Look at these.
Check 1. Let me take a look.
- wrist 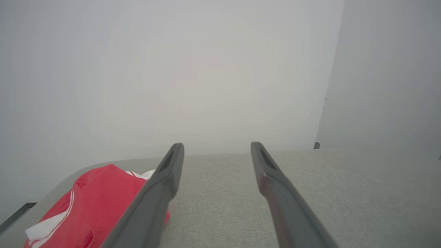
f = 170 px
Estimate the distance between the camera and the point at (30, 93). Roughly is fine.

About 0.50 meters

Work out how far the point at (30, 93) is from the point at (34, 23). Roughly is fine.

About 0.22 meters

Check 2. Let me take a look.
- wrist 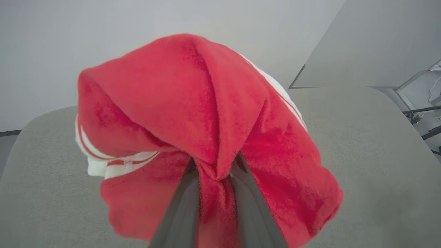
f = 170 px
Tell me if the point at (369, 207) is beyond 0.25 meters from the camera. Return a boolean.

True

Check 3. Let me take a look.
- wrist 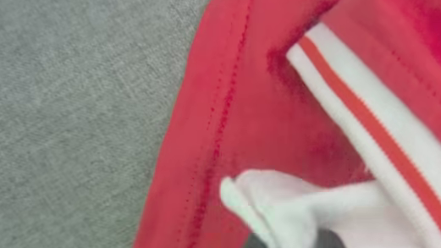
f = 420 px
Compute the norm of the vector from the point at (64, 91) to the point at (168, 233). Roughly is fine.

About 0.06 meters

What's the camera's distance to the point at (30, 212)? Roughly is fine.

About 0.14 meters

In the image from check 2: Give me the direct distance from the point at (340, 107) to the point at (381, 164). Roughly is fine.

About 0.16 meters

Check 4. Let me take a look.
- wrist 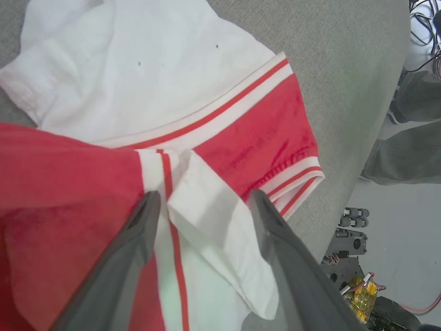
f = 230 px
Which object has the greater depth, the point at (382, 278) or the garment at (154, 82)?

The point at (382, 278)

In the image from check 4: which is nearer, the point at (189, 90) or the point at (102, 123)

The point at (102, 123)

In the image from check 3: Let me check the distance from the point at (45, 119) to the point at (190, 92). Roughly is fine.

About 0.05 meters

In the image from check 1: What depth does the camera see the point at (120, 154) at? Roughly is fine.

About 0.62 meters

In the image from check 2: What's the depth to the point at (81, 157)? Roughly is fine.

About 0.31 meters

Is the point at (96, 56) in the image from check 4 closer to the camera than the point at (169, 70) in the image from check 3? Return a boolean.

True

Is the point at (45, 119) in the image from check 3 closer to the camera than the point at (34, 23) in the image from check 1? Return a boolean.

True

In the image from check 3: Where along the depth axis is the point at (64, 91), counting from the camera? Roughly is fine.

About 0.14 meters

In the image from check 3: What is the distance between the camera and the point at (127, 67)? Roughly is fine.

About 0.14 meters

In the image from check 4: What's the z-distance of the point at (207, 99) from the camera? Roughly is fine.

About 0.14 meters

